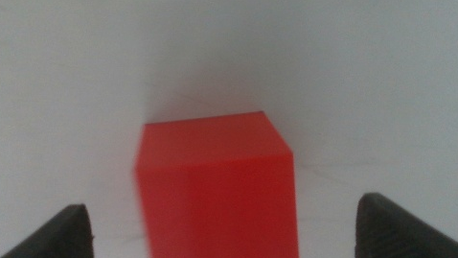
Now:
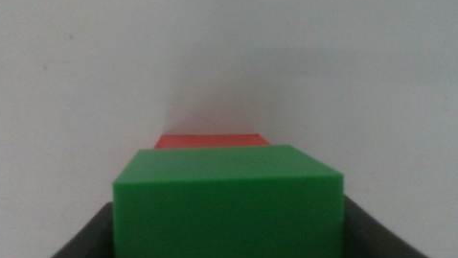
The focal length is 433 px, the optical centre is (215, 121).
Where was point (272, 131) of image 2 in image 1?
[280, 105]
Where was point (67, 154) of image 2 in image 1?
[29, 160]
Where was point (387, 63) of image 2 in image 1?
[421, 5]
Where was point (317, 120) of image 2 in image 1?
[335, 85]
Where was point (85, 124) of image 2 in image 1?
[46, 121]
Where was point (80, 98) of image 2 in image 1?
[34, 89]
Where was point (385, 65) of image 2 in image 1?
[418, 8]
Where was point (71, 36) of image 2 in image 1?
[7, 10]
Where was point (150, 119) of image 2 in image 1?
[128, 106]
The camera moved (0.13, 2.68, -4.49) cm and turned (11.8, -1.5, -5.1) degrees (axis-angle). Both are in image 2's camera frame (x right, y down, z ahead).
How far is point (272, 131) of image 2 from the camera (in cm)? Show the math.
Same point in image 1: (280, 105)
Lens distortion: small
Without the rotation = (280, 105) rotated by (-11.8, 1.5, 5.1) degrees = (290, 201)
Shift in y = 201 - 131 = 70 px
Pixels from centre = 201 - 121 = 80 px
Depth = (focal length · move down - pixels from centre · move ahead) / shift = (433 · 2.68 - 80 · (-4.49)) / 70 = (1160.44 - (-359.2)) / 70 = 1519.64 / 70 = 21.7 cm
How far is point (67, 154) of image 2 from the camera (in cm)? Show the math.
Same point in image 1: (29, 160)
Lens distortion: small
Without the rotation = (29, 160) rotated by (-11.8, 1.5, 5.1) degrees = (29, 235)
Shift in y = 235 - 154 = 81 px
Pixels from centre = 235 - 121 = 114 px
Depth = (focal length · move down - pixels from centre · move ahead) / shift = (433 · 2.68 - 114 · (-4.49)) / 81 = (1160.44 - (-511.86)) / 81 = 1672.3 / 81 = 20.6 cm
